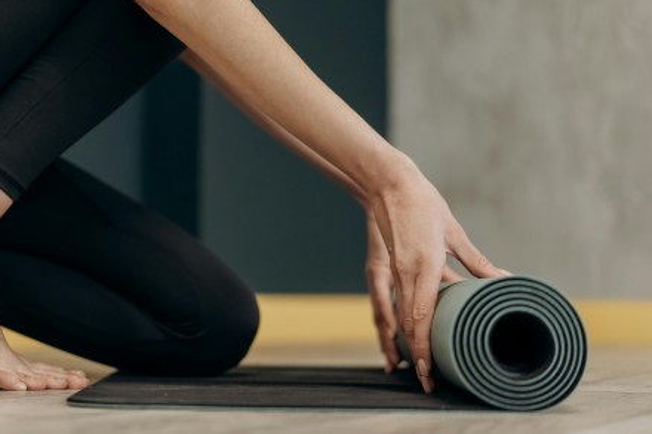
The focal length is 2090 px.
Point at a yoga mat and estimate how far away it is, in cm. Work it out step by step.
Position in the image: (467, 369)
Edges: (71, 405), (583, 338)
Span in pixels = √((583 - 71)² + (405 - 338)²) = 516 px
Actual span ≈ 42.0 cm
Depth = focal length · actual span / span in pixels = 2090 · 42.0 / 516 = 170.1 cm
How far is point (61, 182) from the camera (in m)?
2.138
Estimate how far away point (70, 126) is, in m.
1.919
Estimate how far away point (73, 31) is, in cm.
192.0
